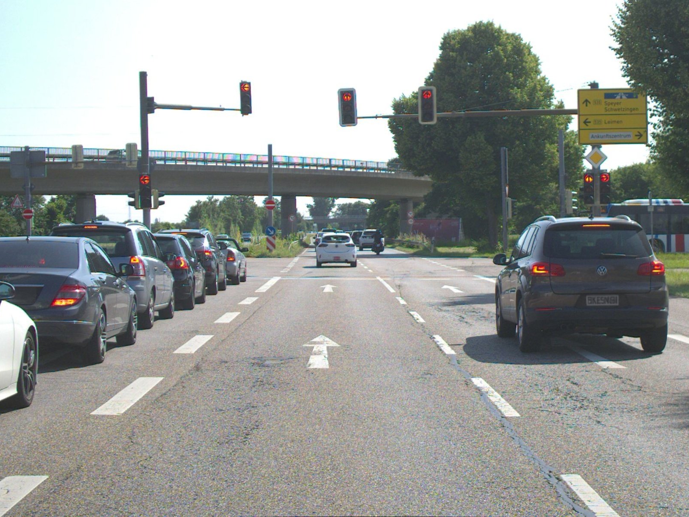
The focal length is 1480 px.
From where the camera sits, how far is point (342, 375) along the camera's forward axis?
15185mm

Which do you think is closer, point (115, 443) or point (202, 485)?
point (202, 485)

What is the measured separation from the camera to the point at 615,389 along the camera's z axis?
14082 millimetres

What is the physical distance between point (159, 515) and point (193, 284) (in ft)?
66.2

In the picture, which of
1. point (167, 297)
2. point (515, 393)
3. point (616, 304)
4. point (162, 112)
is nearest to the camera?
point (515, 393)

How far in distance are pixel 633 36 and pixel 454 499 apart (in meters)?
33.2

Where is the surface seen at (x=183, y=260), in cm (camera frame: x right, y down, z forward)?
(-302, 4, 2773)

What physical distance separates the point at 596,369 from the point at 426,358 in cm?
212

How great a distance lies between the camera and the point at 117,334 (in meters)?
16.9

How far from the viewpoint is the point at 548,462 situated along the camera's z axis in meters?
9.71

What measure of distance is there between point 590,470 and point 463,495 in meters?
1.16

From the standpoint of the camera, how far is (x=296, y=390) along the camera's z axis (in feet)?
45.5

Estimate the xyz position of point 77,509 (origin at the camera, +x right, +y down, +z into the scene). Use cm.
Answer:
(-143, 134, 793)

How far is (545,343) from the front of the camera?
17.4m

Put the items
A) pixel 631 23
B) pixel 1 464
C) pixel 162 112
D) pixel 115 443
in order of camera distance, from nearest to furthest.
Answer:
pixel 1 464, pixel 115 443, pixel 631 23, pixel 162 112

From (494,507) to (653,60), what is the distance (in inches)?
1270

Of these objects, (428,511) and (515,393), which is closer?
(428,511)

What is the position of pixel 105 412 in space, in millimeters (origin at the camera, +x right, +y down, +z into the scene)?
(-1946, 1241, 12055)

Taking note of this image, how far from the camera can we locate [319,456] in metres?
9.84

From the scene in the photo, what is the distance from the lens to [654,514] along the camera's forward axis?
25.6ft

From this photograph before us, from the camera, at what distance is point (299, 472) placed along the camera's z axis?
30.1 ft

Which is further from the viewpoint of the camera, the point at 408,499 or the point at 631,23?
the point at 631,23

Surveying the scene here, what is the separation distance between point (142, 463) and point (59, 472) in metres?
0.55
